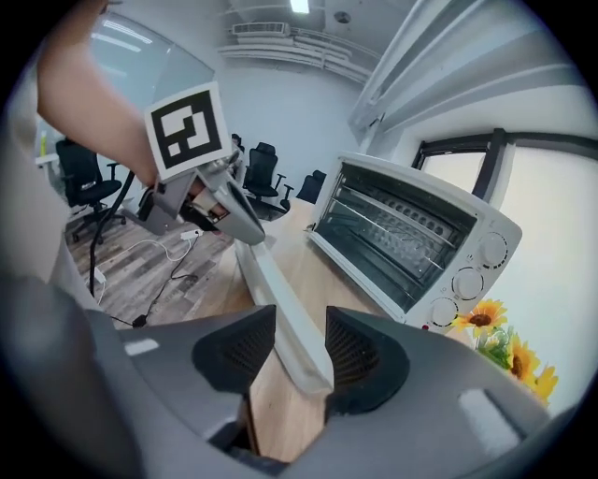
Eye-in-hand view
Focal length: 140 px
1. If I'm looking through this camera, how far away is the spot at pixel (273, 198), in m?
2.537 metres
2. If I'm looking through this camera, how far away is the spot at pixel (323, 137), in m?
2.059 metres
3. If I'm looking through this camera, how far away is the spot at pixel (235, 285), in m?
0.203 metres
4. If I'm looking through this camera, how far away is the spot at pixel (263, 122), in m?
2.009 metres
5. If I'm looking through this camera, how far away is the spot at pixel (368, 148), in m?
1.747 metres
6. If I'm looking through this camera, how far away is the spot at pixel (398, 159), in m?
1.210 metres
